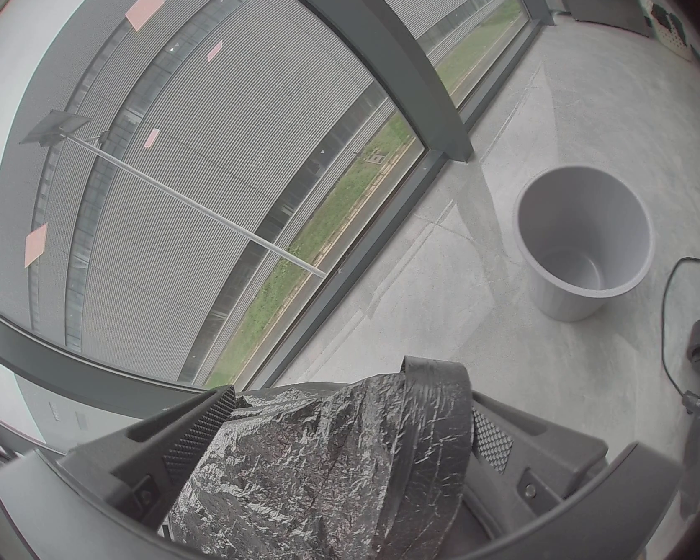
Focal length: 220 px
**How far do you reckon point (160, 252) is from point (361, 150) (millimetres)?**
Estimated: 678 mm.

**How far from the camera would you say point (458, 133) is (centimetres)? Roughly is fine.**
Maybe 59 cm.

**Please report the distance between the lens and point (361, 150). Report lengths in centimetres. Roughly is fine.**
It's 63 cm away.

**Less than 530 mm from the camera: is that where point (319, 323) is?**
No.

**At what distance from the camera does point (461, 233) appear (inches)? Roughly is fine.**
Approximately 24 in.

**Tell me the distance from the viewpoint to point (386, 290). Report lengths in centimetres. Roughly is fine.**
70 cm from the camera.

